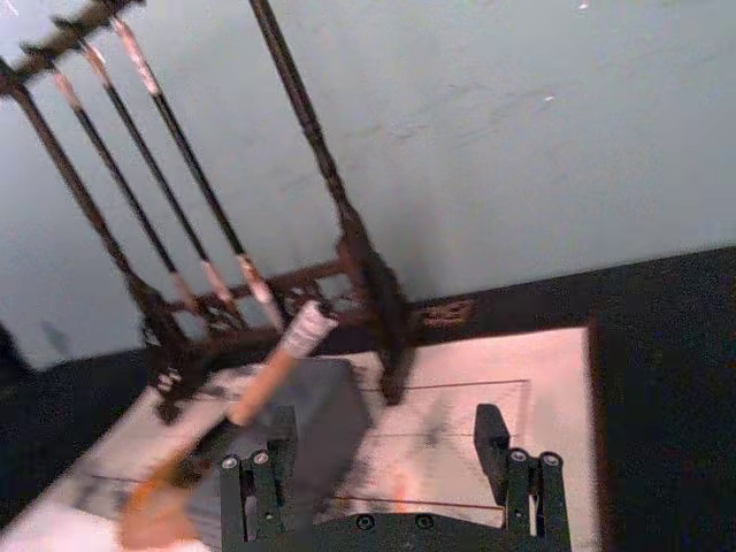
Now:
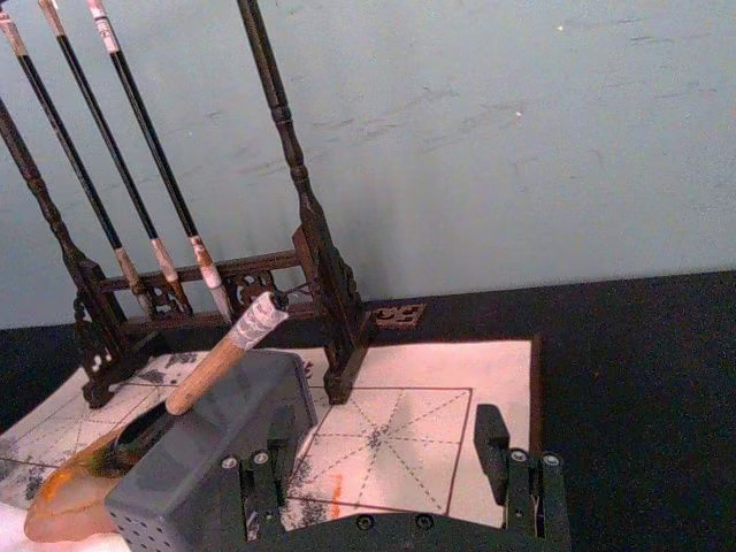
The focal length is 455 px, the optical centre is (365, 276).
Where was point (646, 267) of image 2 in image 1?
[705, 240]
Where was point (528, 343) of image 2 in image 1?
[582, 329]
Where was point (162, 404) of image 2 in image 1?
[227, 416]
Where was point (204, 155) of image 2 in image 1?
[245, 178]
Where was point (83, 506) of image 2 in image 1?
[165, 515]
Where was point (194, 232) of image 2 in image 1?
[242, 252]
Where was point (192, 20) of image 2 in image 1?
[222, 52]
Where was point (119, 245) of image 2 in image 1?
[174, 270]
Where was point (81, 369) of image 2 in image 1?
[150, 389]
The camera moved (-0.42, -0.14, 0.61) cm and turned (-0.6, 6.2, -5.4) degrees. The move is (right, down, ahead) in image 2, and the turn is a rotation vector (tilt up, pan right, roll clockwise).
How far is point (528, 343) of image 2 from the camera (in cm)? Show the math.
In image 1: (582, 329)
Lens distortion: small
Without the rotation = (582, 329) rotated by (0.6, -6.2, 5.4) degrees = (519, 339)
Shift in x = 519 - 528 = -9 px, too small to triangulate
Depth: about 33.5 cm
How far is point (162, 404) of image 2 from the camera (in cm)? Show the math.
In image 1: (227, 416)
Lens distortion: small
Without the rotation = (227, 416) rotated by (0.6, -6.2, 5.4) degrees = (159, 400)
Shift in y = 400 - 404 = -4 px, too small to triangulate
Depth: about 27.2 cm
